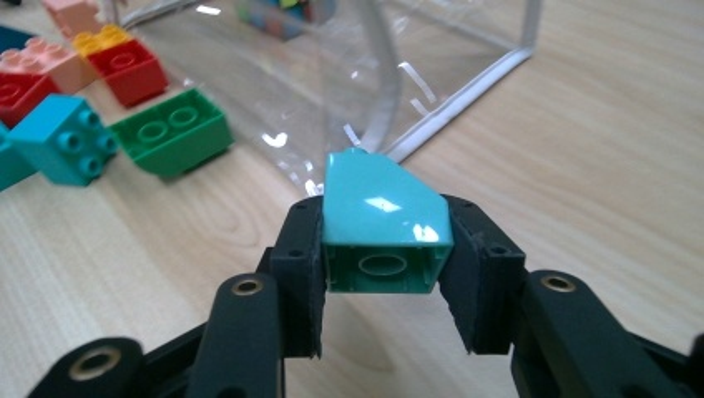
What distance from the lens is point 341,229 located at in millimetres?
86

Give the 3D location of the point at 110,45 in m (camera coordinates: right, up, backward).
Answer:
(-0.151, 0.096, -0.224)

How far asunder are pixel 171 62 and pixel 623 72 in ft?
1.022

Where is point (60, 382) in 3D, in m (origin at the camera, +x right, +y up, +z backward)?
(-0.039, -0.024, -0.048)

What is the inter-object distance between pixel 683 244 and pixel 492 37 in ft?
0.611

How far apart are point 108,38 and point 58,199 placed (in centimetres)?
11.8

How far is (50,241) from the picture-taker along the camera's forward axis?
162mm

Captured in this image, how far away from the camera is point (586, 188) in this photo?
0.182m

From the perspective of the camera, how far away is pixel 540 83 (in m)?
0.236

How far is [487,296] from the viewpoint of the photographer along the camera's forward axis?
7.1cm

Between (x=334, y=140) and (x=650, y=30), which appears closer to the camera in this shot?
(x=334, y=140)

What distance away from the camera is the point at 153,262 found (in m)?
0.156

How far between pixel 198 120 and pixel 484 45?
20.7 cm

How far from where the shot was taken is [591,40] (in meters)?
0.271

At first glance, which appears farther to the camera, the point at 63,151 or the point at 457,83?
the point at 457,83

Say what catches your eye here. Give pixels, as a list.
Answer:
- turquoise sloped brick (384, 224)

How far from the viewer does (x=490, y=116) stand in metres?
0.215

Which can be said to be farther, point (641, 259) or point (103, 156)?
point (103, 156)
